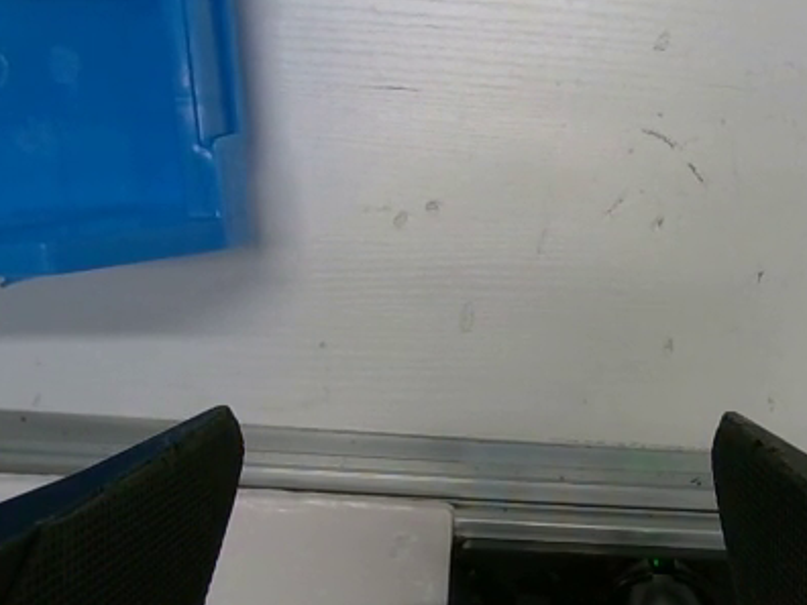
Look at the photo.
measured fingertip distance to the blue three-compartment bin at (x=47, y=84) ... 12 inches
